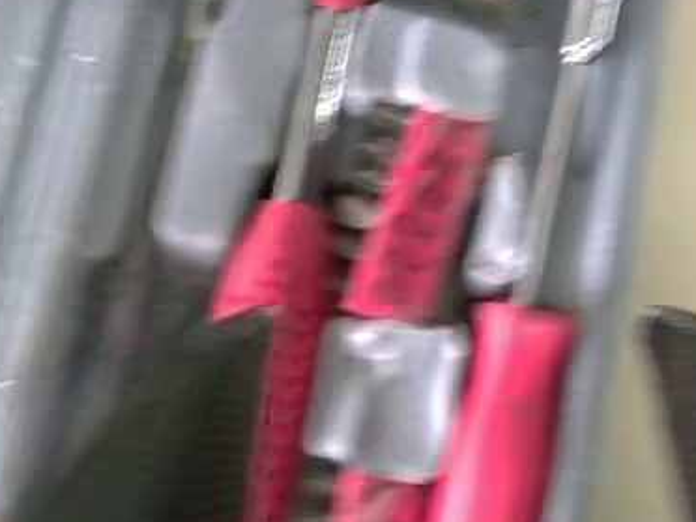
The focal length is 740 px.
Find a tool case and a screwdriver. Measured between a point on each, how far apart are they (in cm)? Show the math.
Tool case: pixel (124, 124), depth ≈ 15.0 cm
Screwdriver: pixel (487, 504), depth ≈ 15.0 cm
Gap in the image plane ≈ 10.7 cm
Depth gap = 15.0 - 15.0 = 0.0 cm
Total distance = sqrt(gap in the image plane^2 + depth gap^2) = sqrt(10.7^2 + 0.0^2) = 10.7 cm
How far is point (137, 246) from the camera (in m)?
0.152
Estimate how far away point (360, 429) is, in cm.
15.4
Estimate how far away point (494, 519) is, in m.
0.150
